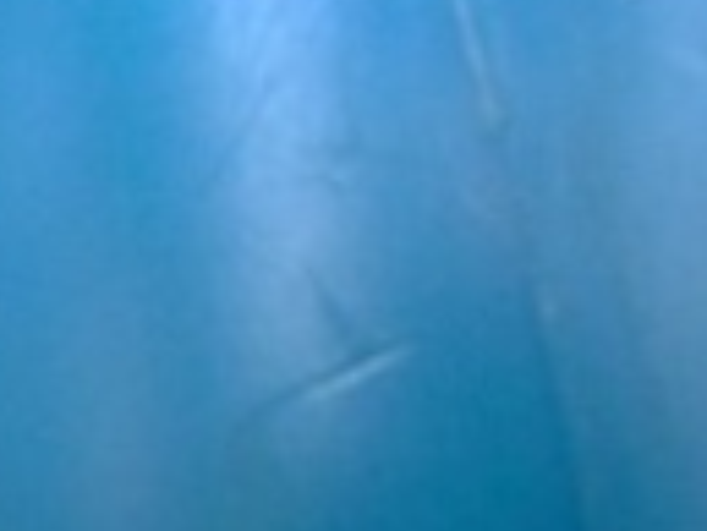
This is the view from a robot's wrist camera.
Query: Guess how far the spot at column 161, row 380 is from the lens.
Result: approximately 2.0 in
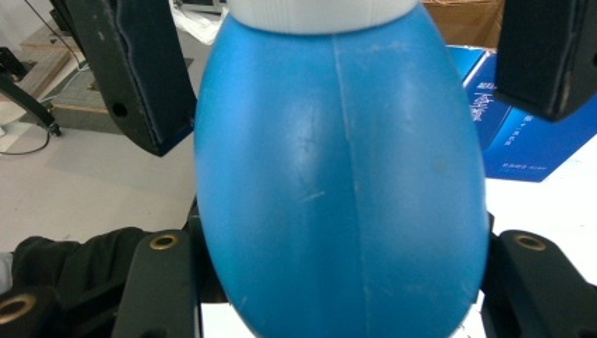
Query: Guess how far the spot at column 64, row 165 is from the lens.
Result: approximately 48.2 in
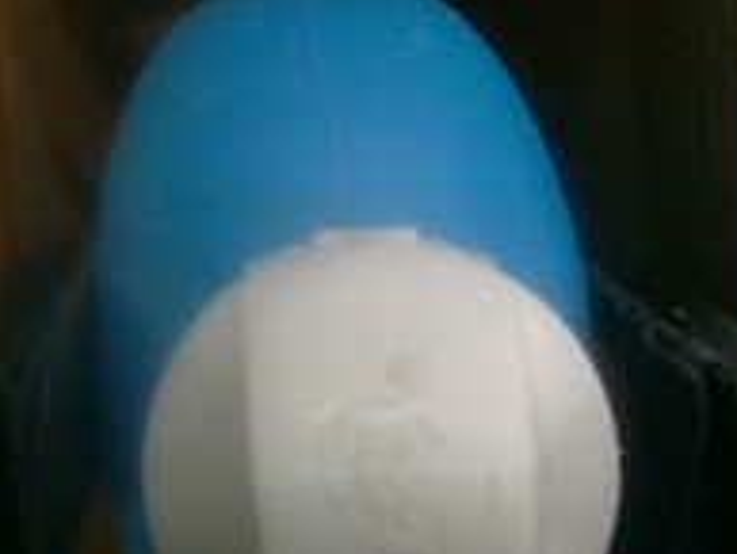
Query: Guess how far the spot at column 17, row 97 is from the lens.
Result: approximately 4.6 in
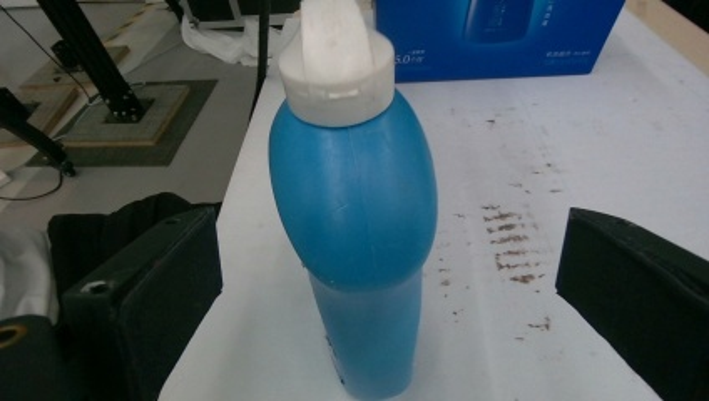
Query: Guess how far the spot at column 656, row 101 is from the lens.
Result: approximately 14.7 in
